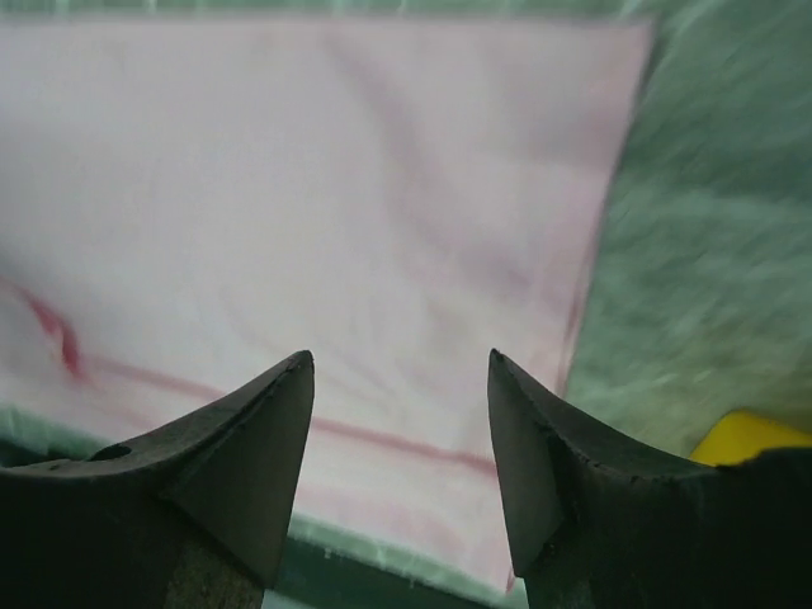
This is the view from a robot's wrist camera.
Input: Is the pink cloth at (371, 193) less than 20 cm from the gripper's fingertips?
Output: Yep
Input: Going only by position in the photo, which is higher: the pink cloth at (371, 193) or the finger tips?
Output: The pink cloth at (371, 193)
